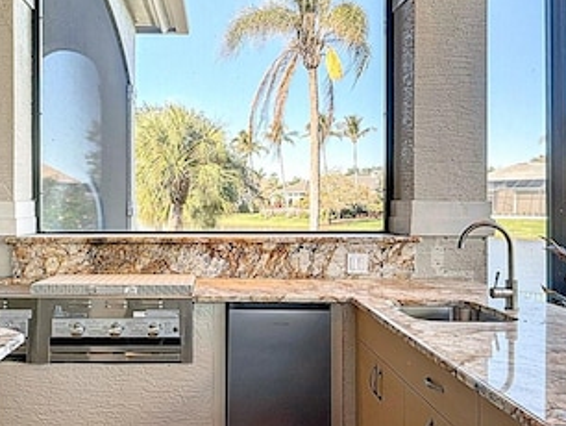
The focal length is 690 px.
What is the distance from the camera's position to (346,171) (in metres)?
3.60

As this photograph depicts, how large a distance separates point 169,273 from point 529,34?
2.70 meters

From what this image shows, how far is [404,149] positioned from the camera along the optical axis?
11.4 feet

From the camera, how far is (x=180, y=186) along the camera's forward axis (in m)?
3.51

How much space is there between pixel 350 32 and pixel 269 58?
0.45 metres

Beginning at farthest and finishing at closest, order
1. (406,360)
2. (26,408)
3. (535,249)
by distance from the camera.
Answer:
(535,249), (26,408), (406,360)

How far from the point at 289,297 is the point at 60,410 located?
1005 mm

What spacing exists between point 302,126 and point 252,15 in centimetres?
63

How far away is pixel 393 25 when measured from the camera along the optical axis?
3600 millimetres

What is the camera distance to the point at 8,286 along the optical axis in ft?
9.57

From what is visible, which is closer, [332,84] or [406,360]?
[406,360]

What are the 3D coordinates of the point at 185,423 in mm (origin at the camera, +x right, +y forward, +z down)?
(-391, 2743, 833)

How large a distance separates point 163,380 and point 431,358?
1.27 metres

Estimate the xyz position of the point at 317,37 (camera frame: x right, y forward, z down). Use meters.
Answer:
(0.17, 3.56, -0.91)

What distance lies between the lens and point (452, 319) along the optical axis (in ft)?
8.94

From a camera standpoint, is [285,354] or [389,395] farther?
[285,354]

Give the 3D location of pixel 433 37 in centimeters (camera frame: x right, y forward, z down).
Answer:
(70, 328, -83)

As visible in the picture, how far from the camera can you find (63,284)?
109 inches

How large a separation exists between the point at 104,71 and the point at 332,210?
1404 millimetres

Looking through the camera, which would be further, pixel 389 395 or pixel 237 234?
pixel 237 234

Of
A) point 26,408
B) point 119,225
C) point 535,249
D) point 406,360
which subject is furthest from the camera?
point 535,249

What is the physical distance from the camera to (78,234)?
11.2 ft

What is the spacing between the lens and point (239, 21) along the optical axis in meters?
3.50
